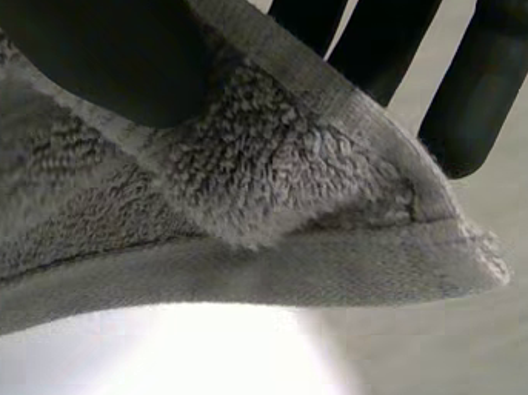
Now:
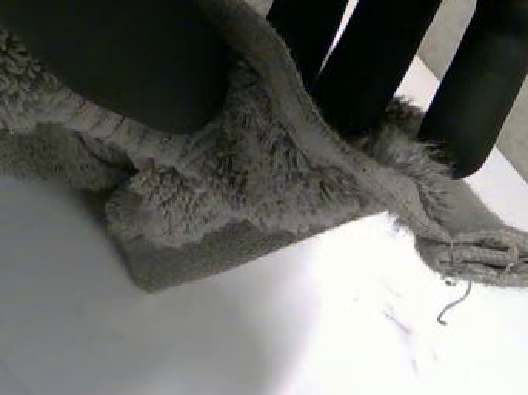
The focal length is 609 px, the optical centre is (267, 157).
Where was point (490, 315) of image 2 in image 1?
out of view
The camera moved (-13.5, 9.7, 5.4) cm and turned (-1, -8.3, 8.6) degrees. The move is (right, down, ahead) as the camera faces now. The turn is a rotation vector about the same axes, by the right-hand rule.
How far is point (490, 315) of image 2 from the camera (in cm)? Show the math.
Same point in image 1: out of view, so can't triangulate
Depth ≈ 34.8 cm
